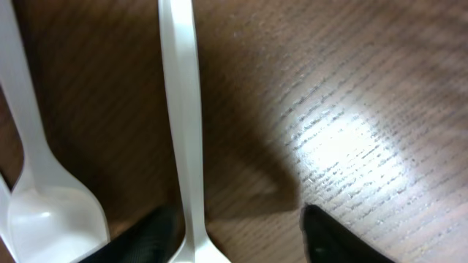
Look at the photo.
Question: Which way do you tap the spoon at (197, 250), right or left in this view, to open the gap between it and the thin white utensil handle at (15, 77)?
Answer: right

Question: Taking image rows numbered from the bottom, is the row of the spoon at (197, 250) minus the row of the thin white utensil handle at (15, 77) positive or negative?
Answer: negative

